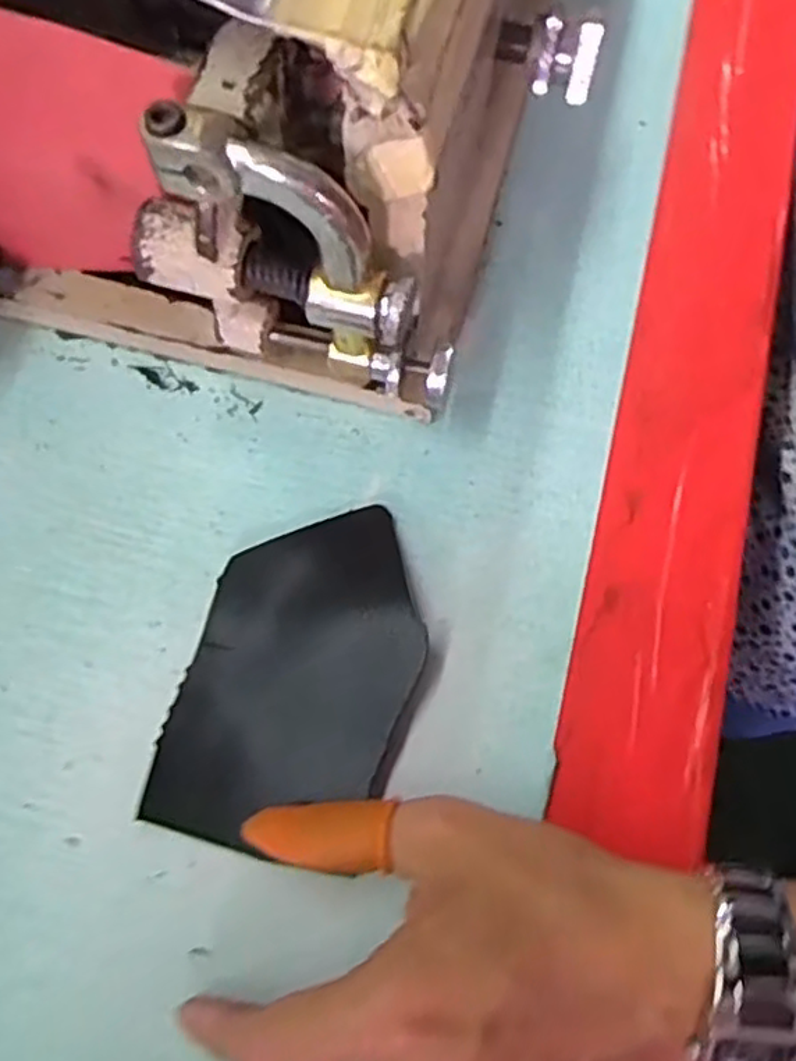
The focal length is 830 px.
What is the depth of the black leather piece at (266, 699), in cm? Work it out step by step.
Endpoints: (377, 504), (243, 853)
True size ≈ 13.0 cm
Size in the image = √((377 − 243)² + (853 − 504)²) = 374 px
Depth = focal length × true size / size in the image = 830 × 13.0 / 374 = 28.9 cm
